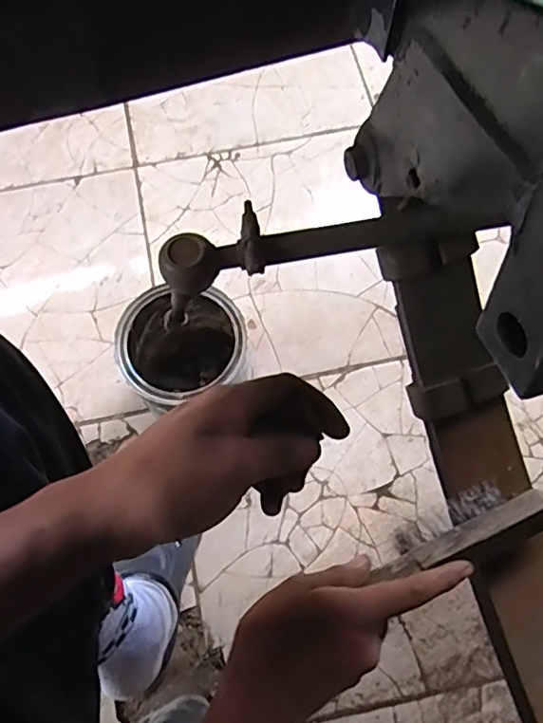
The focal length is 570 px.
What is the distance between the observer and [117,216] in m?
0.891

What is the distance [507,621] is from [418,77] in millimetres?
385

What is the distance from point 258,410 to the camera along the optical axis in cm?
30.6

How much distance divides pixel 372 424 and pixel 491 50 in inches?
22.33

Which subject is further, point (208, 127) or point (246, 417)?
point (208, 127)

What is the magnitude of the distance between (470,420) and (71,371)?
1.847 feet

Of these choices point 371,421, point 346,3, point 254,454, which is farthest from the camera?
point 371,421

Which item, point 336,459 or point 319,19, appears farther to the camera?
point 336,459

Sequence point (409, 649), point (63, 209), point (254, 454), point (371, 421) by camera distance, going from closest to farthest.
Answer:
point (254, 454) → point (409, 649) → point (371, 421) → point (63, 209)

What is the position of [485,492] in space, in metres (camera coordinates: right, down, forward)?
(0.167, 0.103, 0.448)

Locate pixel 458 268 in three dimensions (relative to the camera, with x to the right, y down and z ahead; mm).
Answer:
(137, -68, 424)

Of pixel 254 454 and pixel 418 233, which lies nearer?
pixel 254 454

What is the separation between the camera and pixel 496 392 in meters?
0.451

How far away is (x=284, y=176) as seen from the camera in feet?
2.973

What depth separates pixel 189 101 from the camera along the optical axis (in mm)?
939

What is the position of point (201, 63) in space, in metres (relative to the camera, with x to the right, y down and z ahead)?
(-0.040, -0.172, 0.332)

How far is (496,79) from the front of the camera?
0.242m

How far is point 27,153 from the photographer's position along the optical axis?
2.998 feet

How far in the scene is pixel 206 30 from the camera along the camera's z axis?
0.316 m

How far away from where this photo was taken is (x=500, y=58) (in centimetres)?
23.7

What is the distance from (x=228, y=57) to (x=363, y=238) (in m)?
0.150

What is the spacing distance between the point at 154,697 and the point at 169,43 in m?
0.664

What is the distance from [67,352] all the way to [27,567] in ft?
1.963
